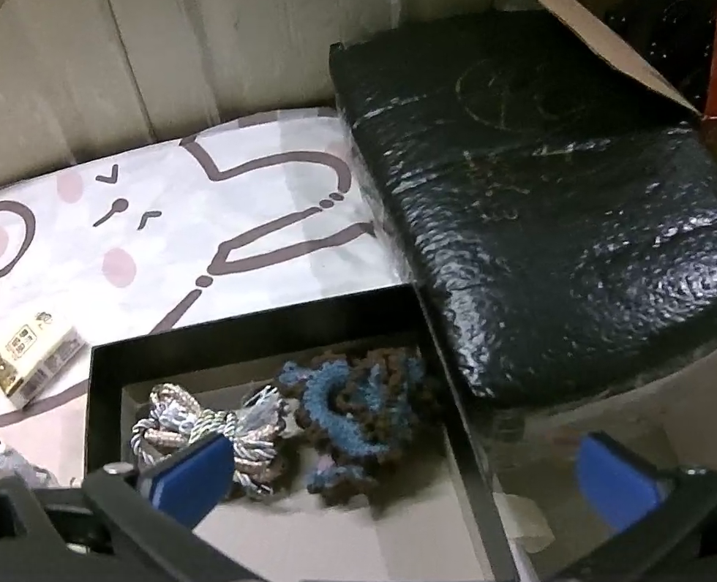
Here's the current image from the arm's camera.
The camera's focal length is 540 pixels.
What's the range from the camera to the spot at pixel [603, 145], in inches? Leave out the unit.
13.5
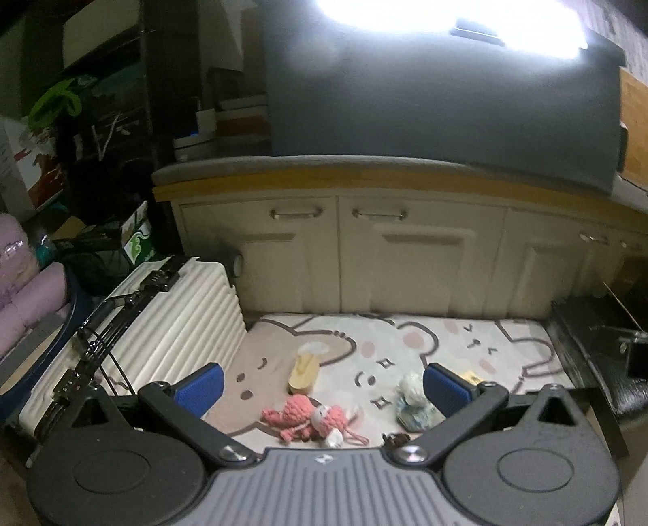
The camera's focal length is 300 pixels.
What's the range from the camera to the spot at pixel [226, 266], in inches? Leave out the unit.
23.5
